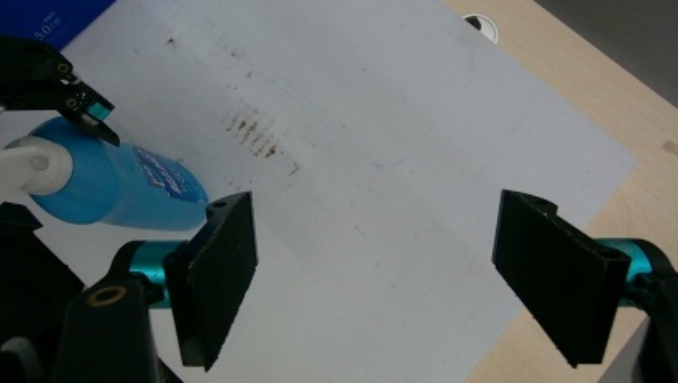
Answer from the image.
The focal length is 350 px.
quick q: point x=109, y=39 under 60 cm from the cam? Answer yes or no.
yes
Taking 30 cm as the threshold, is point x=555, y=126 beyond it from the camera? Answer yes or no.
yes
Point x=613, y=168 is how far from the camera? Roughly is fine. Reply in plain English.
In this image, the depth of point x=613, y=168 is roughly 38 cm.
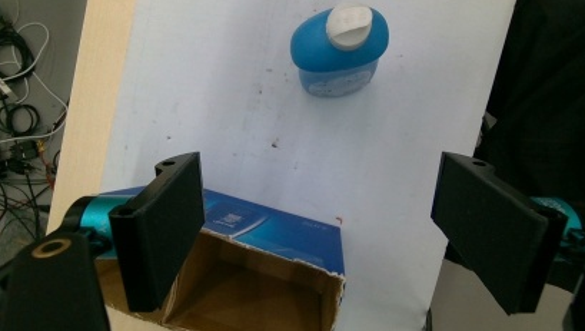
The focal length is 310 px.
quick q: point x=507, y=209 under 4.8 cm from the cam? Answer yes or no.
no
Taking 30 cm as the threshold, is point x=319, y=293 beyond it from the camera? Answer yes or no.
yes
Point x=102, y=174 is how far from the camera? Roughly is fine. Reply in plain English.
In this image, the depth of point x=102, y=174 is roughly 46 cm.
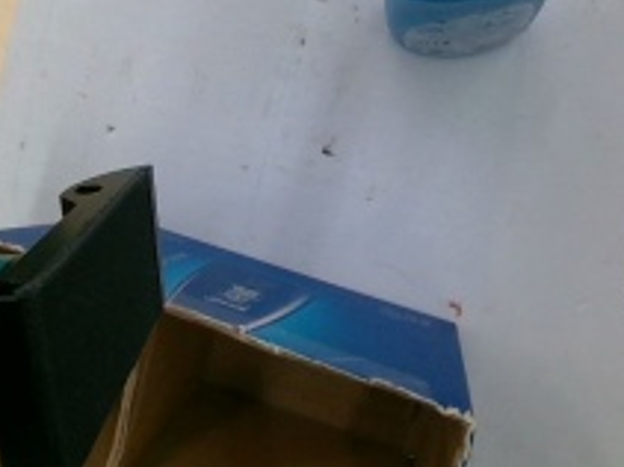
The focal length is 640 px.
quick q: point x=498, y=54 under 90 cm from the cam? Answer yes or no.
yes
Taking 60 cm as the threshold, is point x=294, y=1 beyond it from the camera? Answer yes or no.
no
Point x=365, y=462 is how far from the camera? Roughly is fine. Reply in plain English.
In this image, the depth of point x=365, y=462 is roughly 41 cm.
